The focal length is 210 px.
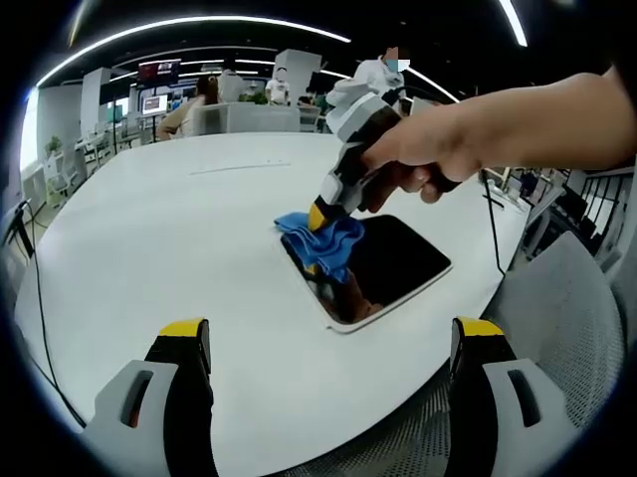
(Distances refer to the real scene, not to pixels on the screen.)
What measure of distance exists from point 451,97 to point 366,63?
4.288 metres

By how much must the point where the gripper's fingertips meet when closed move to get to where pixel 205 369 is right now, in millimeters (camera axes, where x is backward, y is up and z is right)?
(50, -12, -55)

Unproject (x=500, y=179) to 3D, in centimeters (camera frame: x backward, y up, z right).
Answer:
(-89.7, 35.4, 102.3)

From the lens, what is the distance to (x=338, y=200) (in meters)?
0.224

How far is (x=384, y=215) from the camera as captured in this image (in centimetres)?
40.2

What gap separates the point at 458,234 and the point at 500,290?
174mm

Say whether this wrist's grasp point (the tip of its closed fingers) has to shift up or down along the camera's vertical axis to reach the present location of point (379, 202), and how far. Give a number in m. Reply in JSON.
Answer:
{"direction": "up", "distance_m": 0.094}

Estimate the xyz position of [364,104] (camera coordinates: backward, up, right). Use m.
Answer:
(-0.176, 0.133, 0.037)

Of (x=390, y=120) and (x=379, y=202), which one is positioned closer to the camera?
(x=390, y=120)

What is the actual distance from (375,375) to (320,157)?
70.8 cm

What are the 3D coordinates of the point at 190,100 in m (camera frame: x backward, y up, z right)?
(-1.068, 1.031, -1.015)

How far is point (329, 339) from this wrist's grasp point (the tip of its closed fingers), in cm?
7.8

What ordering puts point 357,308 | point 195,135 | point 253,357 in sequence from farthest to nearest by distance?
point 195,135
point 357,308
point 253,357

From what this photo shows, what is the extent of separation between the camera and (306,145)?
0.874m

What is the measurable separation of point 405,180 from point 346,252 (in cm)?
10.7

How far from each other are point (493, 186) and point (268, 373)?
1.256m

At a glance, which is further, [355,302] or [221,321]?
[355,302]

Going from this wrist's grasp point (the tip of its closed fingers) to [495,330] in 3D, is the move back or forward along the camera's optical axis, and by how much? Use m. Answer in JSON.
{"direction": "back", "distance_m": 0.049}

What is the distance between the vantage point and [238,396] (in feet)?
0.411

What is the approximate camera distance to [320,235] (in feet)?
0.862

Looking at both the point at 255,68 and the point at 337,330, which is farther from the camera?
the point at 255,68

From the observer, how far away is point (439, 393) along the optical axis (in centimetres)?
14.0

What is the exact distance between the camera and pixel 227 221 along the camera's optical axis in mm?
323

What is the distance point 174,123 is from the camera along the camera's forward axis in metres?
1.070

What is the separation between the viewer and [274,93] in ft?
9.634

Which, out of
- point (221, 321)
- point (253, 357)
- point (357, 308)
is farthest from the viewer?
point (357, 308)
